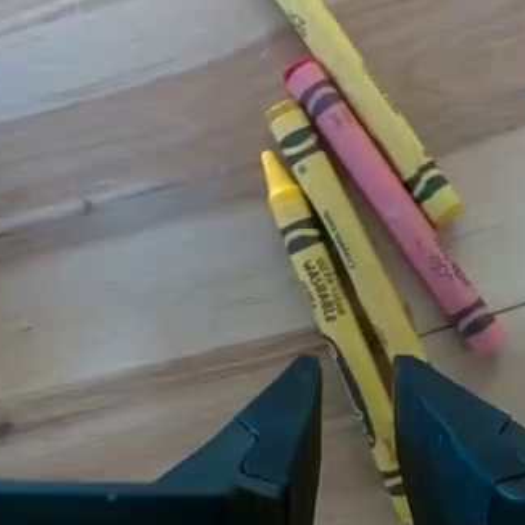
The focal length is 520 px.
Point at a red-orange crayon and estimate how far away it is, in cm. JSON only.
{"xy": [387, 216], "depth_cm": 11.8}
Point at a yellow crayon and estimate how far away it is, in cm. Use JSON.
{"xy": [324, 292], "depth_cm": 11.9}
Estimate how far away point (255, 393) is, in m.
0.127
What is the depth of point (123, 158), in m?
0.126
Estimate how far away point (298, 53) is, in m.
0.123
